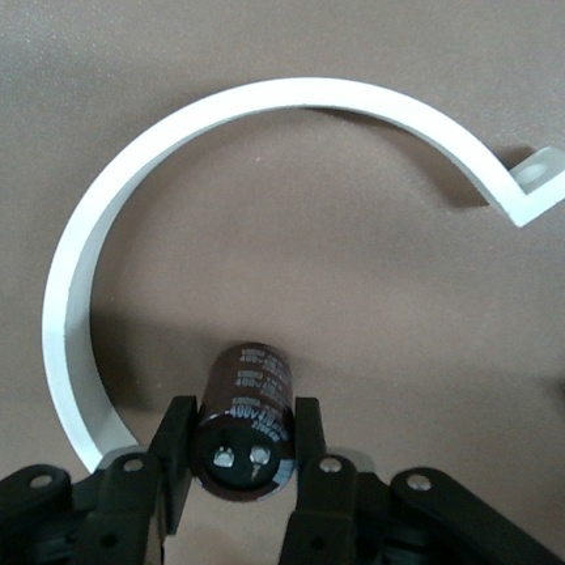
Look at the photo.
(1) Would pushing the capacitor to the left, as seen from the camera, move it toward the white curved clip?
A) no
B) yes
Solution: B) yes
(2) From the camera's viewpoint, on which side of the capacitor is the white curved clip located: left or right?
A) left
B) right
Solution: A) left
